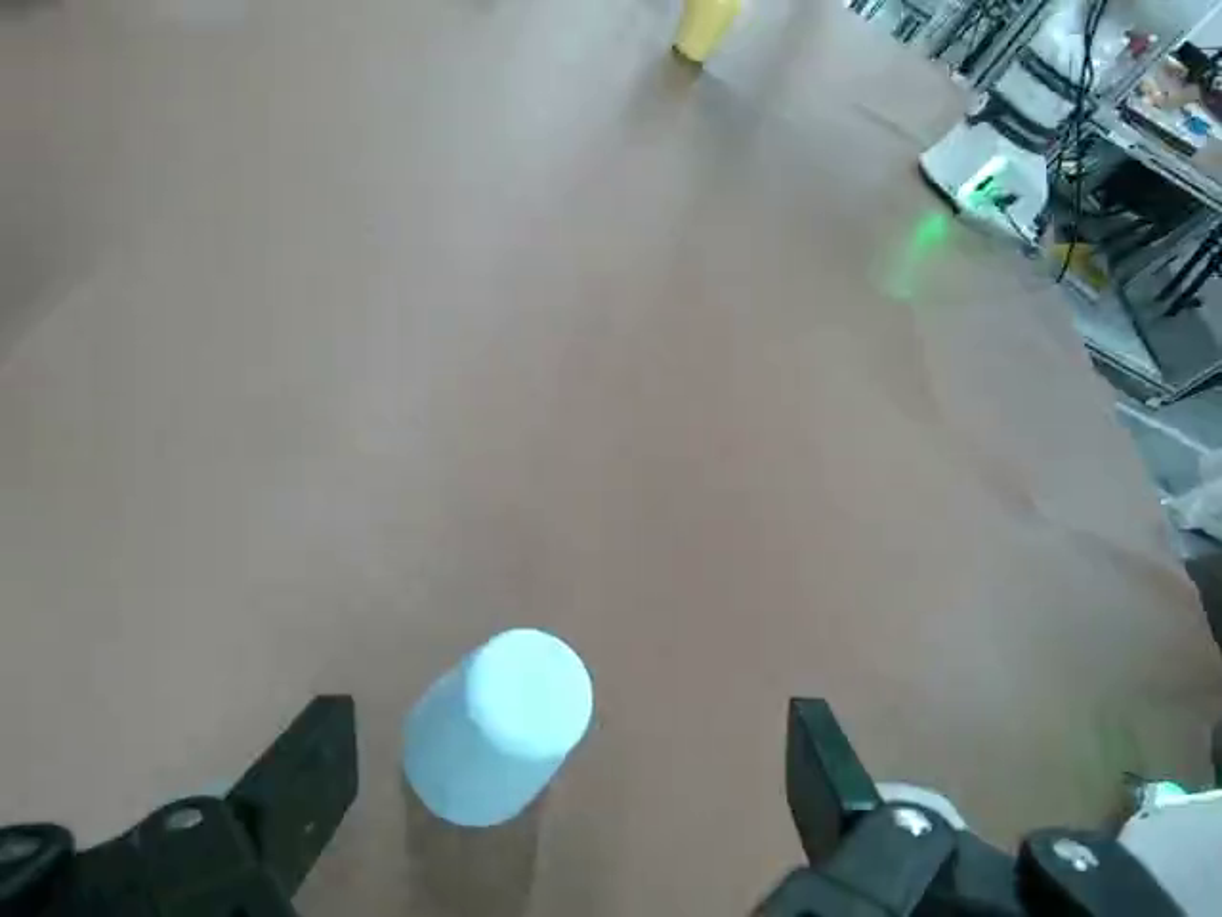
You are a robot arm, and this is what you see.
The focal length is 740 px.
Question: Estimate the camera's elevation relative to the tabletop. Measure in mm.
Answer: The camera is at 373 mm.

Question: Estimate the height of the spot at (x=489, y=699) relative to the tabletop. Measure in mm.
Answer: Its height is 81 mm.

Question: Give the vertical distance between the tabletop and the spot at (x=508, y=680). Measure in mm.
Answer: It's 82 mm up.

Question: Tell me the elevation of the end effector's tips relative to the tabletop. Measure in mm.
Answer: The drop is 229 mm.

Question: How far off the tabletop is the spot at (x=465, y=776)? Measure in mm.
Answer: It's 43 mm up.

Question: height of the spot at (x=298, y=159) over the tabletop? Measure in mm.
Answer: Its height is 0 mm.

